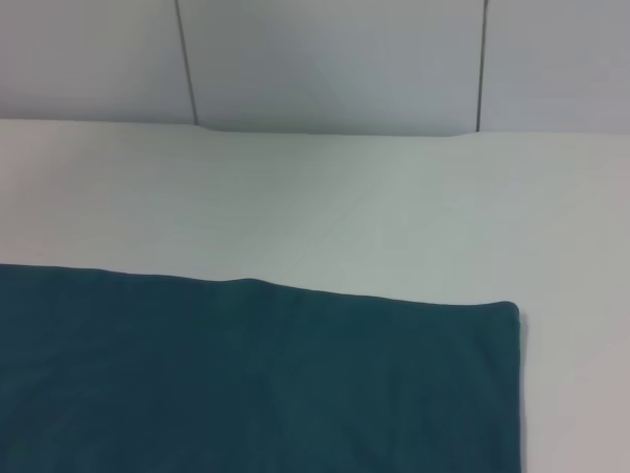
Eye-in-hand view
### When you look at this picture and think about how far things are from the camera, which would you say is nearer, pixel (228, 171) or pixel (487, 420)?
pixel (487, 420)

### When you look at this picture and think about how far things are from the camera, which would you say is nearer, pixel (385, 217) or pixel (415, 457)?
pixel (415, 457)

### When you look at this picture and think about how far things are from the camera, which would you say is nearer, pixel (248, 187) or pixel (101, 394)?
pixel (101, 394)

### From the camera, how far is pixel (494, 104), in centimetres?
78.7

